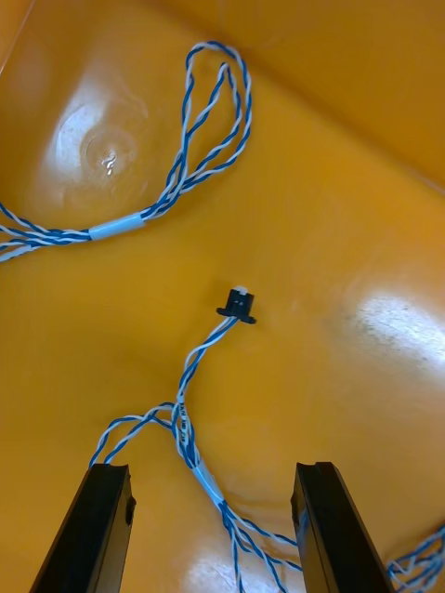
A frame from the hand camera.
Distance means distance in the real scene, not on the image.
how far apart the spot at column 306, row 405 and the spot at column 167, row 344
6.2 cm
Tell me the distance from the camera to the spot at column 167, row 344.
14.4 cm
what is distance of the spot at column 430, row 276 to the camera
14.7 cm
